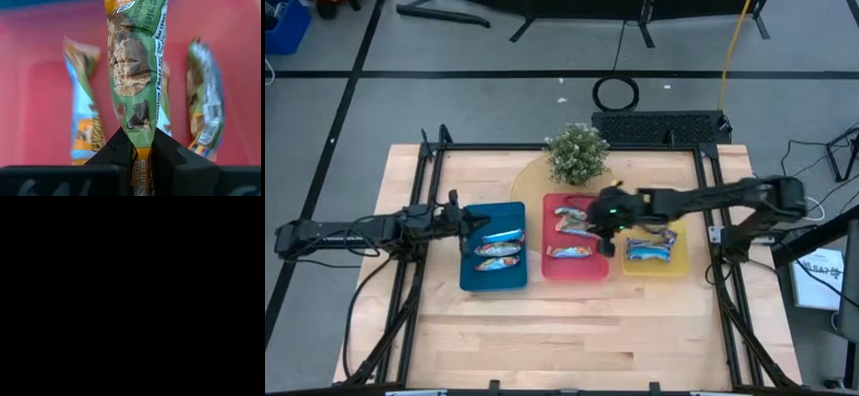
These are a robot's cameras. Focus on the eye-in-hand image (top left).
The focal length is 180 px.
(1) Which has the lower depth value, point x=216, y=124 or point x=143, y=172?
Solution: point x=143, y=172
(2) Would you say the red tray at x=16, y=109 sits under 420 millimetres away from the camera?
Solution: yes
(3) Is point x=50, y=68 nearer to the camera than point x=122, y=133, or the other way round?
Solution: point x=122, y=133
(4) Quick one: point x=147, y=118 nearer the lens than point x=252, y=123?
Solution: yes
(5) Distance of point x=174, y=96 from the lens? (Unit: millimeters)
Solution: ~213 millimetres
